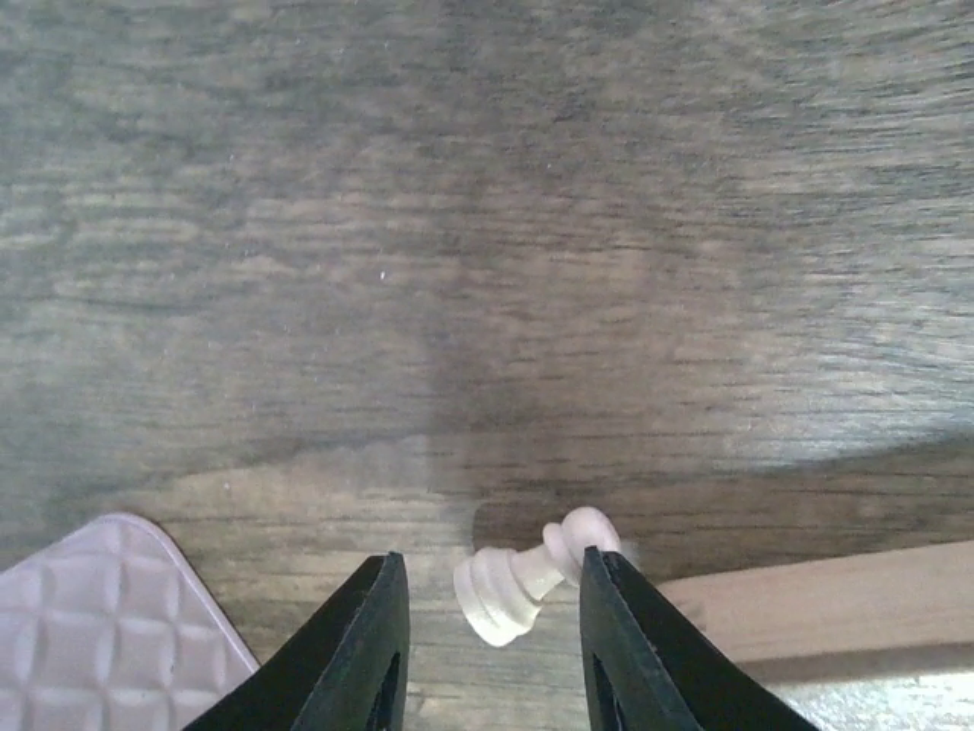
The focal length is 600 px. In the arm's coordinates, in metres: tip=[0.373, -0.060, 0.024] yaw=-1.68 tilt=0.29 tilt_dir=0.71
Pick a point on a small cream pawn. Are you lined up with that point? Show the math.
Small cream pawn: at (502, 585)
Spot straight below the gripper: (510, 550)
Offset right in the picture ≈ -0.001 m
Offset up in the picture ≈ -0.006 m
Picture right, in the arm's axes = (cos(yaw), sin(yaw)) = (cos(-1.68), sin(-1.68)) = (-0.109, -0.994)
Picture up, in the arm's axes = (-sin(yaw), cos(yaw)) = (0.994, -0.109)
Move = offset right * picture right + offset up * picture up = -0.001 * (-0.109, -0.994) + (-0.006) * (0.994, -0.109) = (-0.006, 0.002) m
New position = tip + move = (0.373, -0.060) + (-0.006, 0.002) = (0.367, -0.058) m
Distance to move = sqrt((-0.006)^2 + 0.002^2) = 0.006 m
Lined up (within 0.02 m)? 0.006 < 0.02, so yes
